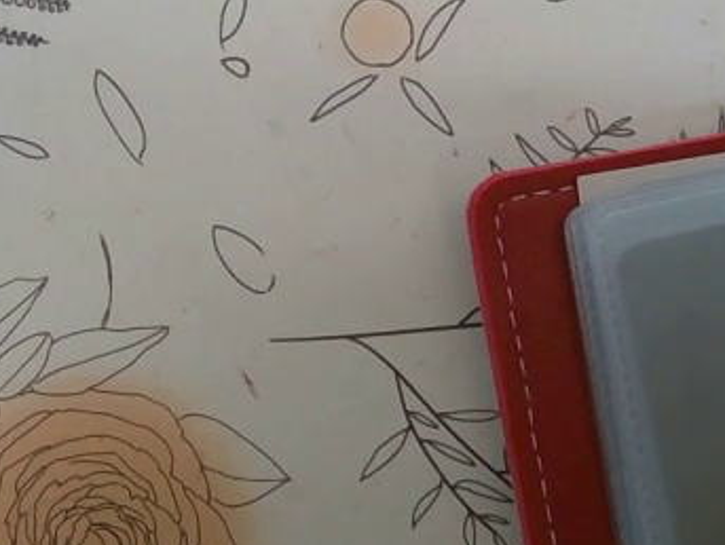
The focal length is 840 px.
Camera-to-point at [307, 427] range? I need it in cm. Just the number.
10.9
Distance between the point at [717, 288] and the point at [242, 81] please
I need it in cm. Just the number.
6.3
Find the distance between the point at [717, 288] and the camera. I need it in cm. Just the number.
9.4
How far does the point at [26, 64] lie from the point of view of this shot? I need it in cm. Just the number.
10.8
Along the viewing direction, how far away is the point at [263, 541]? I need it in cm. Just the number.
11.0
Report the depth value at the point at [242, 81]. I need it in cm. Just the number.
10.7
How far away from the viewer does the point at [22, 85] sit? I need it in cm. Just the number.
10.8
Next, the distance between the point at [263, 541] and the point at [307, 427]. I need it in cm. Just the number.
1.6
